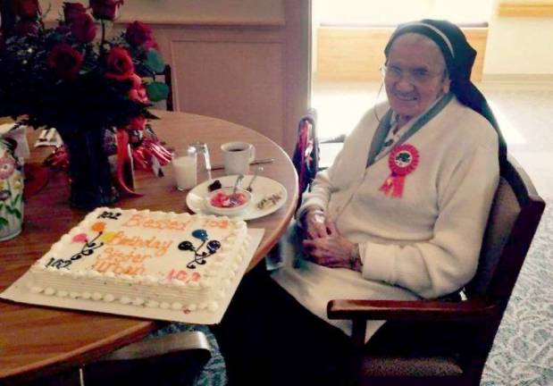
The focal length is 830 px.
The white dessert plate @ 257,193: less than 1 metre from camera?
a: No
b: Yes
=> a
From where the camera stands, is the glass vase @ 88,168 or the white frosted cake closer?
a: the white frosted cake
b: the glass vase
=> a
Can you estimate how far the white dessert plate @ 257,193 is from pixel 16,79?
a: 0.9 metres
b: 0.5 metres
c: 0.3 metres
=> b
